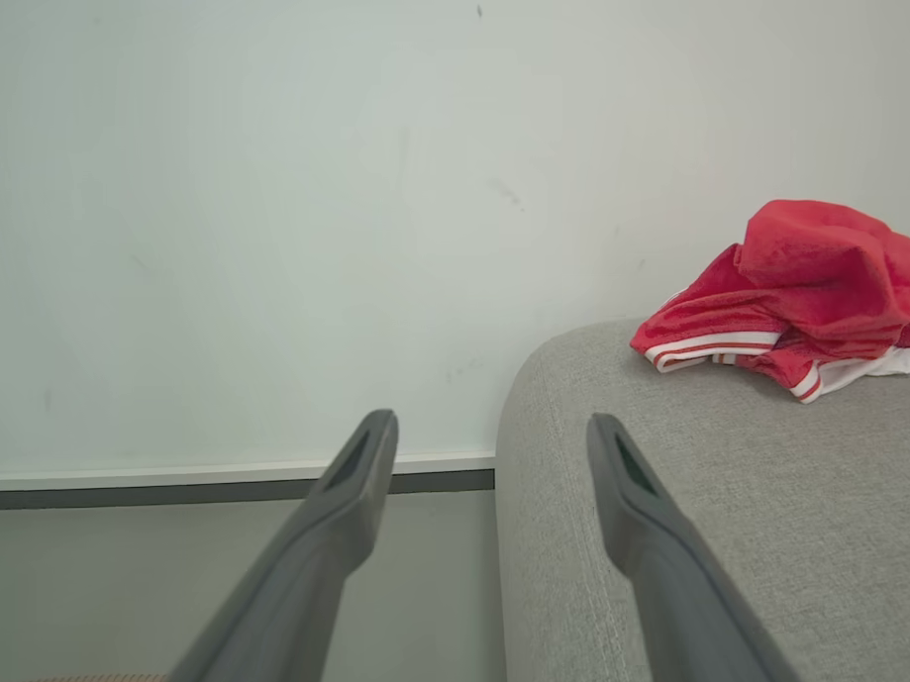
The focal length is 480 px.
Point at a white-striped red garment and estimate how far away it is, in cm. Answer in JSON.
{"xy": [822, 303], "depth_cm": 27.7}
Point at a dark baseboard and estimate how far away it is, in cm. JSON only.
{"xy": [456, 481], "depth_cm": 73.2}
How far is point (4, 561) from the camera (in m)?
0.65
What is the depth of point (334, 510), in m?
0.08
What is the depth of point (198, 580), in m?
0.63
